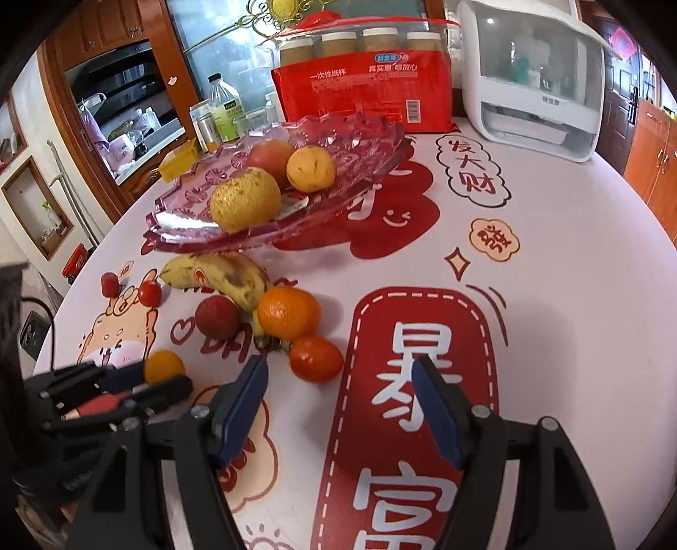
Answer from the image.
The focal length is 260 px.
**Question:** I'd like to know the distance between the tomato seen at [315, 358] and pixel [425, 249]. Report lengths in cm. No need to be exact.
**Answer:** About 13cm, straight-line.

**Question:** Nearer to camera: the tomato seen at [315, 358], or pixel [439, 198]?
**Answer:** The tomato seen at [315, 358].

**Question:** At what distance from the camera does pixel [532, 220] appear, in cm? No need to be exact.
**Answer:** Pixel [532, 220] sits about 20cm away.

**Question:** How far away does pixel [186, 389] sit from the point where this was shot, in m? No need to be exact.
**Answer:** Depth: 0.14m.

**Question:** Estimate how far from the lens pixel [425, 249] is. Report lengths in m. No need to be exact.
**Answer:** About 0.20m.

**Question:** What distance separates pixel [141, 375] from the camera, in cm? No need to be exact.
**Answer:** 14cm or so.

